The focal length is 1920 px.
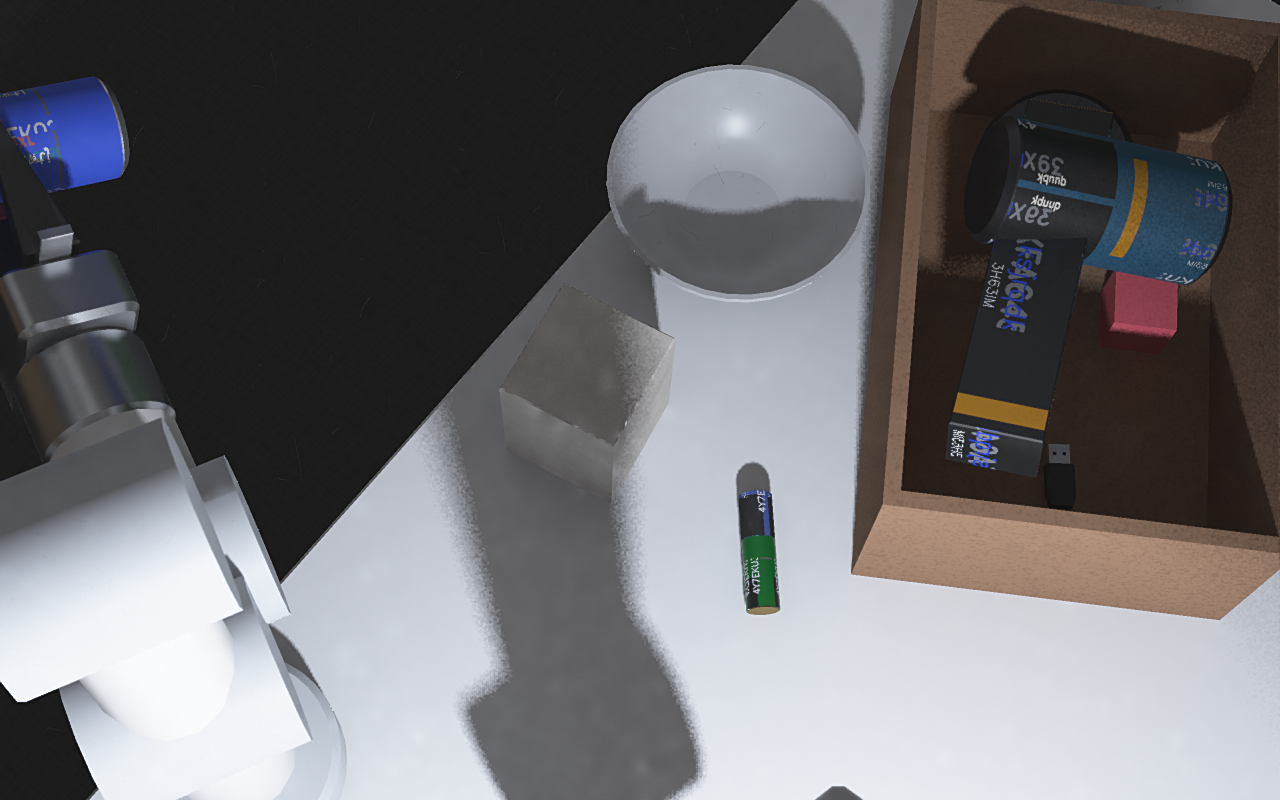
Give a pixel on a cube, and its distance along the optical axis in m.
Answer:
(1137,313), 1.059 m

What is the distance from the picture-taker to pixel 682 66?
195.8 cm

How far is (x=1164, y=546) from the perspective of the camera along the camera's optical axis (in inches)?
36.79

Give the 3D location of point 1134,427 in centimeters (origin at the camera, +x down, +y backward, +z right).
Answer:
(1.5, -107.1, 27.6)

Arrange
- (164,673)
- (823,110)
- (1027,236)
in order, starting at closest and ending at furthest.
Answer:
(164,673), (1027,236), (823,110)

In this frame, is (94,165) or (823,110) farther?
(823,110)

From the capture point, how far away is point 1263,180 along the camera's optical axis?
1025 millimetres

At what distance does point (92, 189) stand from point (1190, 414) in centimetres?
119.4

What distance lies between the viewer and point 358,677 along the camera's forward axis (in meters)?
1.011

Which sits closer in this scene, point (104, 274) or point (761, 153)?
point (104, 274)

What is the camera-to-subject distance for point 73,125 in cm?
96.1

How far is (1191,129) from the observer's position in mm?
1128

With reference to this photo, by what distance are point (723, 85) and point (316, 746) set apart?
43.6cm

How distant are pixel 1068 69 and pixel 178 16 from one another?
1.151 metres

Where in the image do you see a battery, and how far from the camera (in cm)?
(759, 552), 102.3 cm

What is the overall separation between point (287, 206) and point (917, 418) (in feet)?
3.216

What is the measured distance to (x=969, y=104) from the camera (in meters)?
1.132

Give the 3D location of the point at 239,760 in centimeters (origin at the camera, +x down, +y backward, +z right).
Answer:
(15.4, -82.3, -17.2)

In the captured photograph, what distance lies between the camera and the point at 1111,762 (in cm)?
100.5
